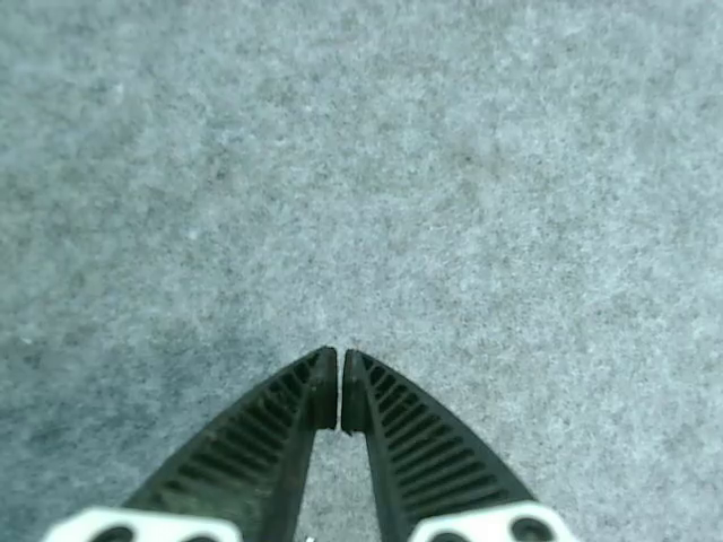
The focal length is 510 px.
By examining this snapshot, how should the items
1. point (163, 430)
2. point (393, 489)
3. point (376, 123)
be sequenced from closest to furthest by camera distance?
point (393, 489) < point (163, 430) < point (376, 123)

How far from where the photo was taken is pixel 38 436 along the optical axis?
0.461 feet

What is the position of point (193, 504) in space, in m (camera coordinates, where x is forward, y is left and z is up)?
(0.079, 0.029, -0.036)

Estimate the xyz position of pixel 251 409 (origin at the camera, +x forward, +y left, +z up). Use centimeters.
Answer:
(10.1, 2.5, -2.8)

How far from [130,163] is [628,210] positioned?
179 millimetres

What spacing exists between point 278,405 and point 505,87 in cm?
15.3

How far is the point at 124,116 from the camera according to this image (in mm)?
167

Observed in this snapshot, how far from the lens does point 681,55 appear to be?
22.1 centimetres

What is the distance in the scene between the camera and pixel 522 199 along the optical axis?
188mm

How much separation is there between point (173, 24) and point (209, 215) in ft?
0.234

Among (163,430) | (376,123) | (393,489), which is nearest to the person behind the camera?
(393,489)

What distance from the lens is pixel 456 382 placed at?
0.547 feet

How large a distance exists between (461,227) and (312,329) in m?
0.064

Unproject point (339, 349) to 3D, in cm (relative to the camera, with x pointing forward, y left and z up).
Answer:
(16.2, 1.3, -2.5)

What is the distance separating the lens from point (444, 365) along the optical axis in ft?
0.549

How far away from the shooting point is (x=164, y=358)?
15.1 centimetres

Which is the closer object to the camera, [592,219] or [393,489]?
[393,489]

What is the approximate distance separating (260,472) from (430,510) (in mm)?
29

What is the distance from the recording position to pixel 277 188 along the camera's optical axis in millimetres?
171

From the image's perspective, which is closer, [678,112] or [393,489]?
[393,489]

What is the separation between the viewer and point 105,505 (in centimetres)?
14.0

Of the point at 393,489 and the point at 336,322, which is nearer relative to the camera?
the point at 393,489
